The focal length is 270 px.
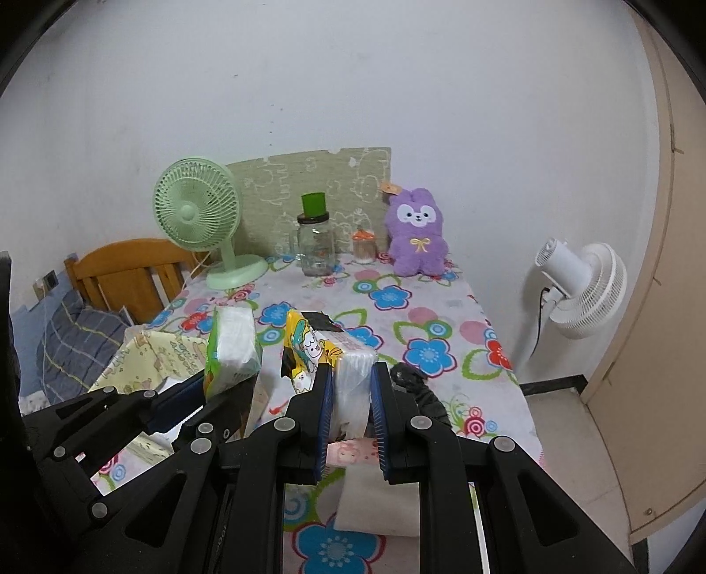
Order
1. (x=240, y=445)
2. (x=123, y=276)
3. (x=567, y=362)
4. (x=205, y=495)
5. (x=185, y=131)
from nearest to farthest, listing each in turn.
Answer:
(x=205, y=495) < (x=240, y=445) < (x=185, y=131) < (x=123, y=276) < (x=567, y=362)

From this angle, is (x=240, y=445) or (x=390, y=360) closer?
(x=240, y=445)

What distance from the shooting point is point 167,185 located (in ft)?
1.42

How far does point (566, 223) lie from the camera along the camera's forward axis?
62.0 centimetres

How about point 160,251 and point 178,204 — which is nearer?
point 178,204

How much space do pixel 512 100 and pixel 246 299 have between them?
2.740 feet

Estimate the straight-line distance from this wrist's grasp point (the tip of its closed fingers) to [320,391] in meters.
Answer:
0.04

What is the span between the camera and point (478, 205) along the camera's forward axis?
0.64 meters

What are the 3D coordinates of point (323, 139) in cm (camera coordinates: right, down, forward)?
(-6.7, -40.2, 58.4)

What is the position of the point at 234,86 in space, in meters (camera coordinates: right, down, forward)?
(-0.304, -0.564, 0.494)

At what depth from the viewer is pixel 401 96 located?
0.51m

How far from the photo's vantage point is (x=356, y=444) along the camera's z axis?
0.27 meters

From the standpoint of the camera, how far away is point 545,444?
0.84 meters

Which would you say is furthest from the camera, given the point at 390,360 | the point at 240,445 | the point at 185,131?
the point at 185,131

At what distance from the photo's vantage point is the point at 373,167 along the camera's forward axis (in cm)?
61.6

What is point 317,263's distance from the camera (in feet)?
2.00

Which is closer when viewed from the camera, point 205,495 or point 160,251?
point 205,495

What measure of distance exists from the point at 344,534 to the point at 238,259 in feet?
2.24

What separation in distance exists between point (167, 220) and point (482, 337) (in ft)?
2.18

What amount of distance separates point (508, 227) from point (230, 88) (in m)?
0.86

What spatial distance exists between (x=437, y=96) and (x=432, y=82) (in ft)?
0.13

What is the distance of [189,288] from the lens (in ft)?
2.06

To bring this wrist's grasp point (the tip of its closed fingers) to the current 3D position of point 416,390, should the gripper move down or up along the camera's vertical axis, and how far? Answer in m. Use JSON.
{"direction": "down", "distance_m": 0.064}

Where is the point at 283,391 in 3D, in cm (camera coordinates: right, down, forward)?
(-9.1, 12.0, 34.6)

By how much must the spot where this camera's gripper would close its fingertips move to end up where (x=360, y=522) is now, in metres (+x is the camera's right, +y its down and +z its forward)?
(0.008, 0.158, 0.054)

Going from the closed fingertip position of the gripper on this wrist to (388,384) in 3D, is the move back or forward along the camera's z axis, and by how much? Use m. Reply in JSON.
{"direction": "back", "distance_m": 0.028}

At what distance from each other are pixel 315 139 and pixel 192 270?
53.9cm
